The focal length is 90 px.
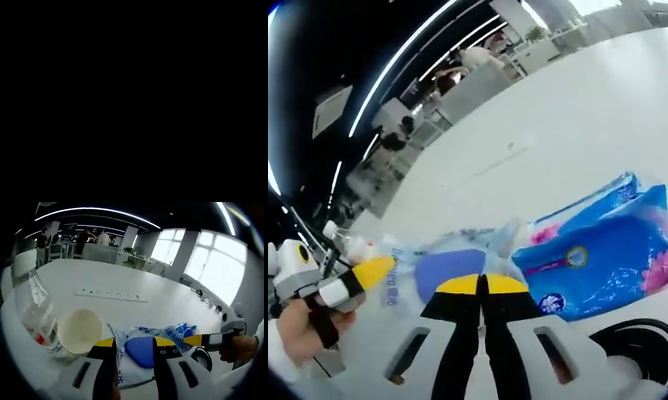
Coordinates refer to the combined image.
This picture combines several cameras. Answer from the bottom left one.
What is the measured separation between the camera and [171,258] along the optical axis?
287.2 cm

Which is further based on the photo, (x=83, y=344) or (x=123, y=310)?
(x=123, y=310)

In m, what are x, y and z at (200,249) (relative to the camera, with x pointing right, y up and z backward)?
(1.962, 1.511, -1.712)

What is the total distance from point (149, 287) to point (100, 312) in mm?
378

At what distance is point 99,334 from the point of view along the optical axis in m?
0.10

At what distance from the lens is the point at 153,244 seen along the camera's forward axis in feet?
12.88

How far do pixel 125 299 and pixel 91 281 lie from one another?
0.19 m

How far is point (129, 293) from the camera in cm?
39.5

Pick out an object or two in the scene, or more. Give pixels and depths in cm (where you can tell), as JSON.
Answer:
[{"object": "clear plastic bag", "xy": [128, 373]}, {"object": "white power strip", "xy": [111, 295], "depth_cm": 33.5}, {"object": "water bottle", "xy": [35, 318]}, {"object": "paper cup", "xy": [79, 332], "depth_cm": 9.0}, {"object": "white table", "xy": [165, 305], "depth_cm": 40.4}]

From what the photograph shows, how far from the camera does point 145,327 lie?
0.23 metres

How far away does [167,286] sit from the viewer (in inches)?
29.29

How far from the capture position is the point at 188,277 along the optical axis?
2.15 meters

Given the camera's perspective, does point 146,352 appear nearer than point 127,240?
Yes

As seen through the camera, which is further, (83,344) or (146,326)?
(146,326)

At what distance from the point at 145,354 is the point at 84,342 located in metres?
0.13

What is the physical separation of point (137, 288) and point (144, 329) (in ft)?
0.92

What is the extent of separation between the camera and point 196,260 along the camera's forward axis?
1907mm

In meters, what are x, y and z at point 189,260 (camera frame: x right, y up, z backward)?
(1.671, 1.199, -2.074)
